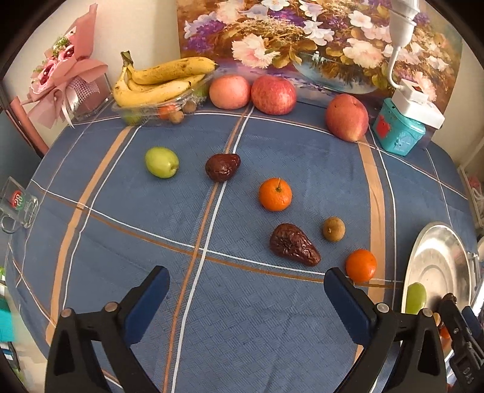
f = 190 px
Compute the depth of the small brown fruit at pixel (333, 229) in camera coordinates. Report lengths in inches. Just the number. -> 7.0
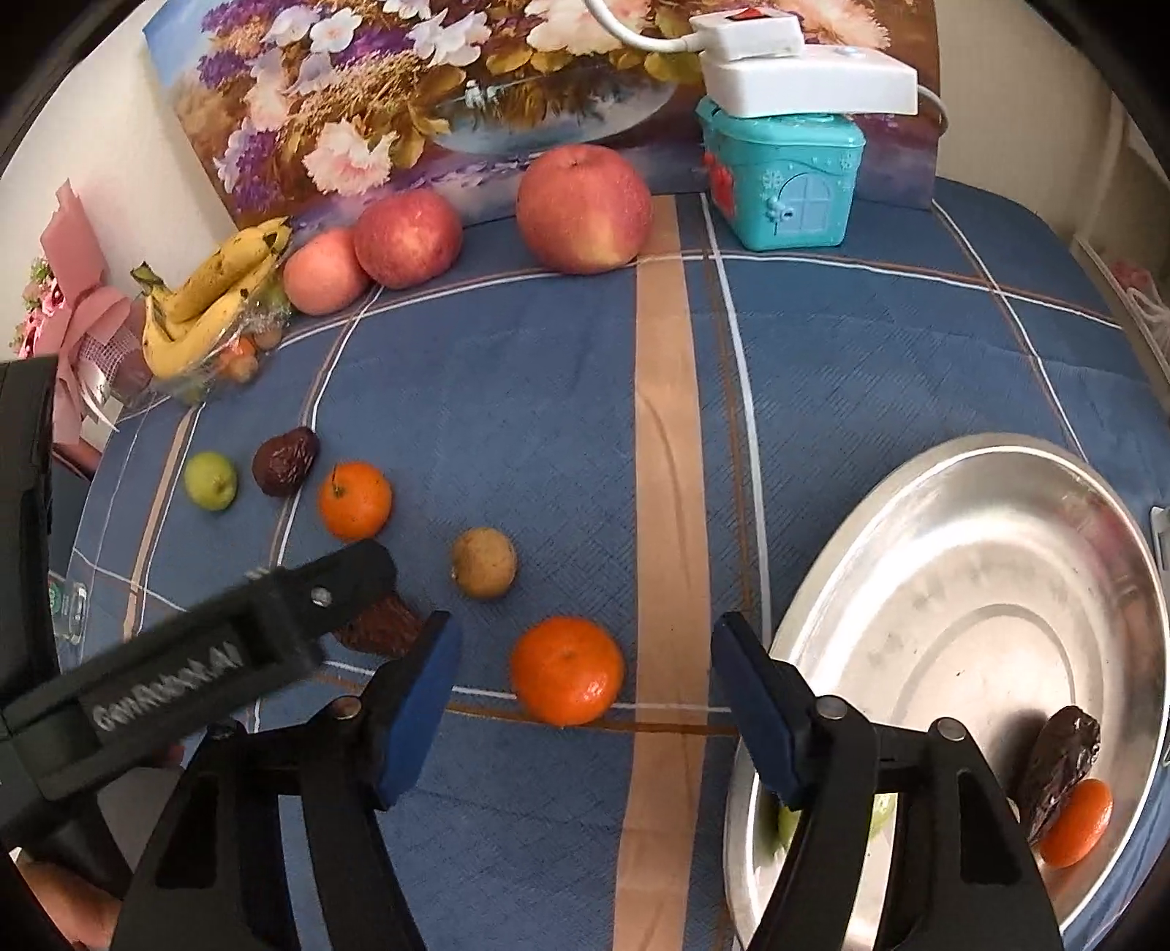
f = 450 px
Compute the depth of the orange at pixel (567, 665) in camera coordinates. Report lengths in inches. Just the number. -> 5.0
